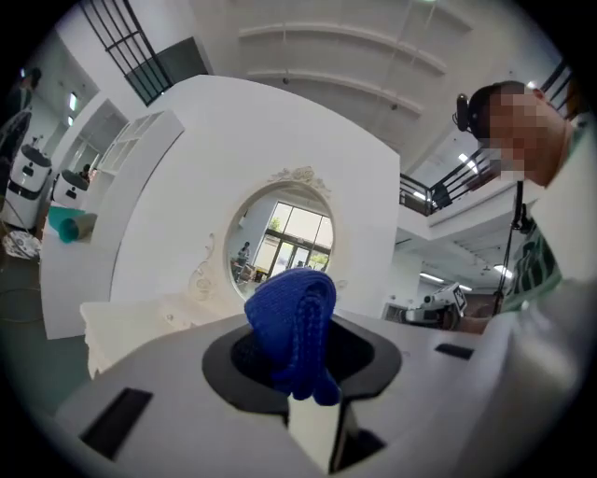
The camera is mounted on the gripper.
Looking at this photo, is the spot at column 254, row 164 farther from the camera than the cloth at pixel column 293, row 331?
(A) Yes
(B) No
-> A
Let me know the depth of the spot at column 393, row 199.
(A) 0.449 metres
(B) 1.026 metres
(C) 1.551 metres
(D) 0.679 metres
-> D
Work out which of the spot at column 266, row 118 and the spot at column 404, row 198 is closer to the camera.
(A) the spot at column 404, row 198
(B) the spot at column 266, row 118
-> B
please estimate depth for the spot at column 283, row 333
(A) 0.117 metres
(B) 0.079 metres
(C) 0.053 metres
(D) 0.035 metres
-> B
What depth does the camera see the spot at column 339, row 111 at?
(A) 3.506 metres
(B) 5.858 metres
-> A
distance from camera to the spot at column 329, row 220?
(A) 0.332 metres
(B) 0.174 metres
(C) 0.632 metres
(D) 1.205 metres
-> C
